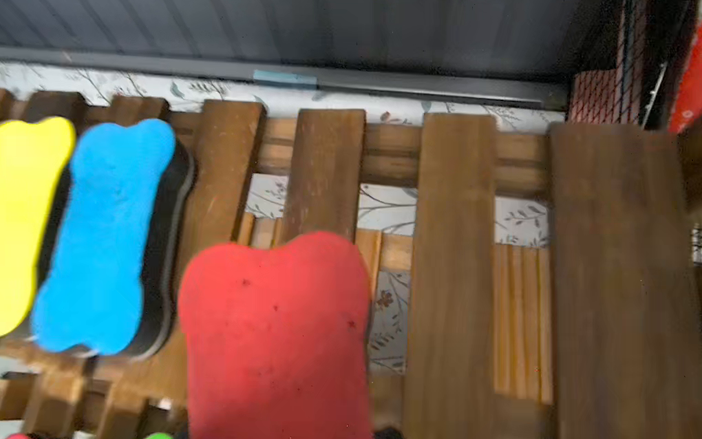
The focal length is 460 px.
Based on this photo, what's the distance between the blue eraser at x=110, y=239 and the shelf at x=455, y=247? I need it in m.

My estimate is 0.104 m.

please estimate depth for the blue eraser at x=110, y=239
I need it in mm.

132 mm or so.

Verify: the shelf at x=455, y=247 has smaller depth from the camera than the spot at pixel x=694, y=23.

Yes

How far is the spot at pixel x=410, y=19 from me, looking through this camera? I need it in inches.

It's about 16.5 in away.

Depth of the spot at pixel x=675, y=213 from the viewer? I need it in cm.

About 14.7 cm.

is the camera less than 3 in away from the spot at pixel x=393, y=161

No

